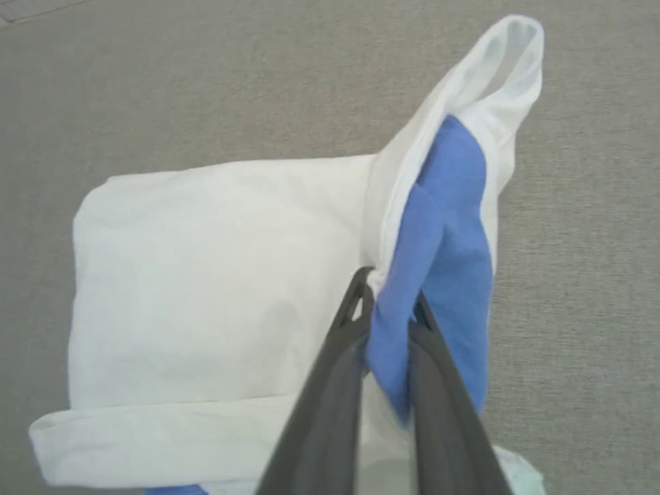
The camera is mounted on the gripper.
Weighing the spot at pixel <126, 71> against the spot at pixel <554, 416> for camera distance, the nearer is the spot at pixel <554, 416>.
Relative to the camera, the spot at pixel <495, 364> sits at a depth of 6.4 inches.
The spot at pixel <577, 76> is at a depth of 7.4 inches.
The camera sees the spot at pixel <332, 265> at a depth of 7.2 inches.
